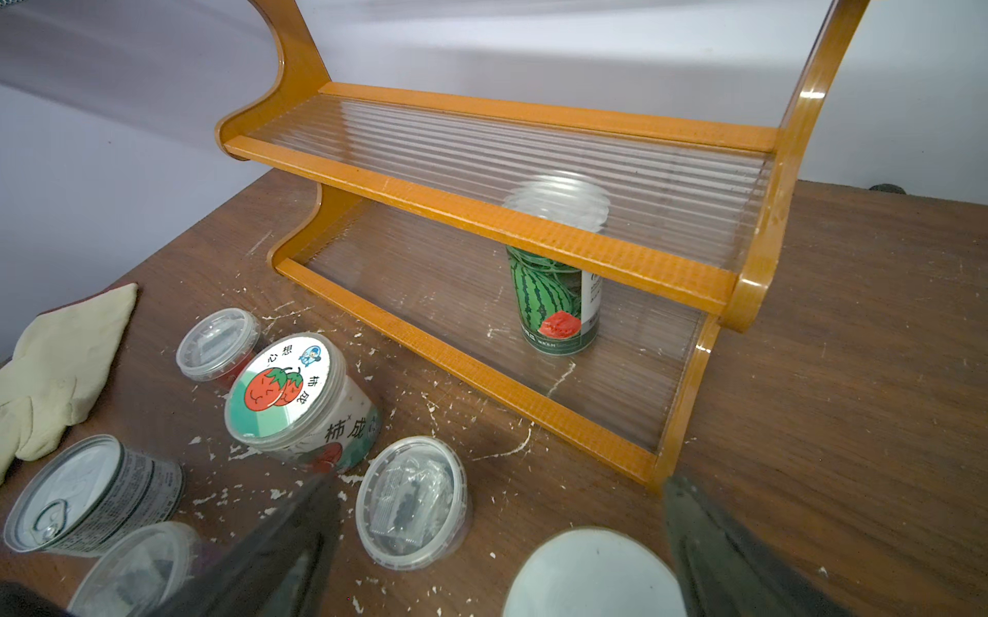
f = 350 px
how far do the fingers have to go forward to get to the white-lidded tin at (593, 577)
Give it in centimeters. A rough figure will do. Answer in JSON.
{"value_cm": 2}
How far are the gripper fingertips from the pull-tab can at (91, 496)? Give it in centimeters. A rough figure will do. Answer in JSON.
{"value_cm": 34}
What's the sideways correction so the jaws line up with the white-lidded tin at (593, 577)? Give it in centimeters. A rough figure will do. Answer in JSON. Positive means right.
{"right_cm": 4}
